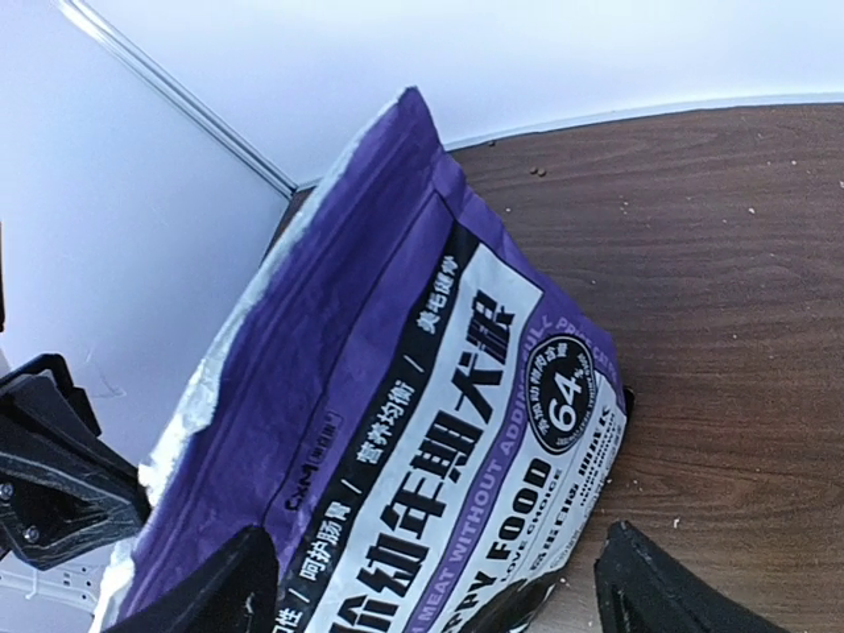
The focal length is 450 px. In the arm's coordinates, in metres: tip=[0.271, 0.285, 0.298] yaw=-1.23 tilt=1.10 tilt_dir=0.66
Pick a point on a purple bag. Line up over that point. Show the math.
Purple bag: pixel (417, 416)
Spot straight below the gripper: (629, 554)
Error right in the image ≈ -0.036 m
Error up in the image ≈ 0.057 m
Image right, in the arm's axes = (cos(yaw), sin(yaw)) = (cos(-1.23), sin(-1.23)) = (0.334, -0.942)
Image up, in the arm's axes = (-sin(yaw), cos(yaw)) = (0.942, 0.334)
Move = error right × image right + error up × image up = -0.036 × (0.334, -0.942) + 0.057 × (0.942, 0.334) = (0.042, 0.053) m
New position = tip + move = (0.271, 0.285) + (0.042, 0.053) = (0.313, 0.338) m
Length of the move = √(0.042² + 0.053²) = 0.068 m
Lined up to begin with (within 0.02 m)? 0.068 ≥ 0.02, so no
